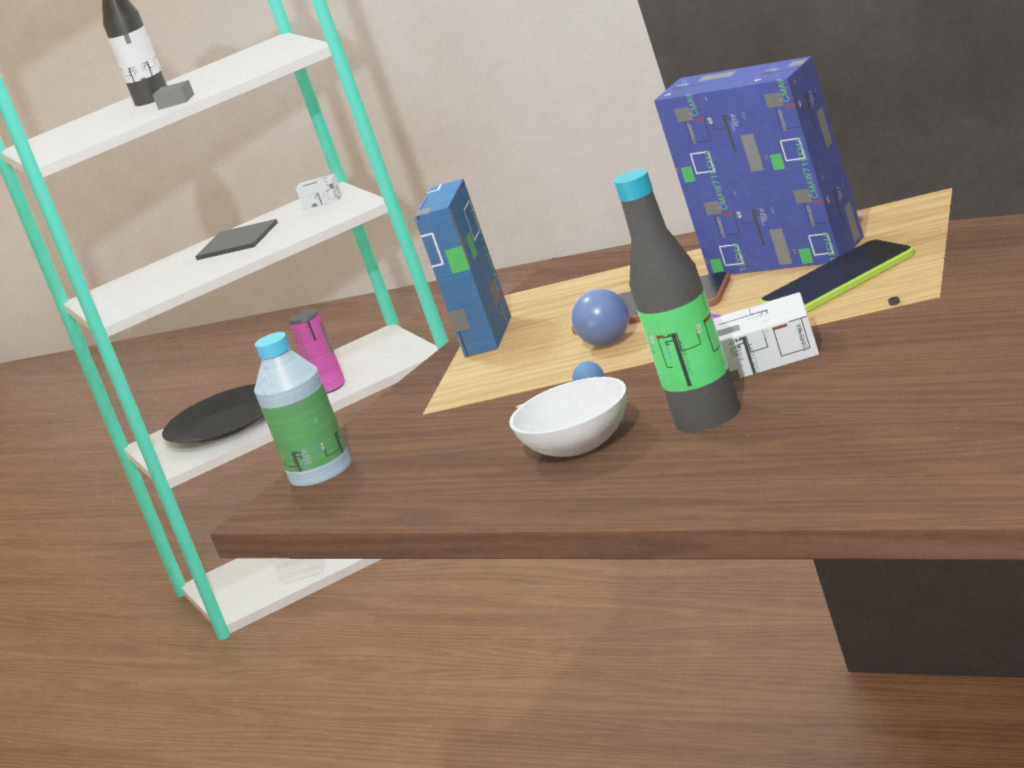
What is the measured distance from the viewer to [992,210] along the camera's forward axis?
9.124ft

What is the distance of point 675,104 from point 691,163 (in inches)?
2.48

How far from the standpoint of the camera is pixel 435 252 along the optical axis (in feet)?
8.148

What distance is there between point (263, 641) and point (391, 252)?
1.633m

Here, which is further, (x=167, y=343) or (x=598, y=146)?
(x=167, y=343)

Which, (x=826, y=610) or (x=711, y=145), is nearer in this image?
(x=711, y=145)

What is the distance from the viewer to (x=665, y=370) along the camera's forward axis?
2138 mm

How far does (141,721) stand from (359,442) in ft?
4.999

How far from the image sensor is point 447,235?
8.117 feet

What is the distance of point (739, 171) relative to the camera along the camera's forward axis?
2.433 metres

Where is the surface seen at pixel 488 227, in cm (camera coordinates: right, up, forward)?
(-5.0, 33.5, 527.7)

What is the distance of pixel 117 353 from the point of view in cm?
565.5

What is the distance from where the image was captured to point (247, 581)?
4123 millimetres

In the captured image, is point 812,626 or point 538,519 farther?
point 812,626

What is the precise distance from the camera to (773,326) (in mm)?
2213

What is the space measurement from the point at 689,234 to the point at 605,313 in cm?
274.3

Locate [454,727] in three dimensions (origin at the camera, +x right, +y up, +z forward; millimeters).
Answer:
(-80, -478, 3438)
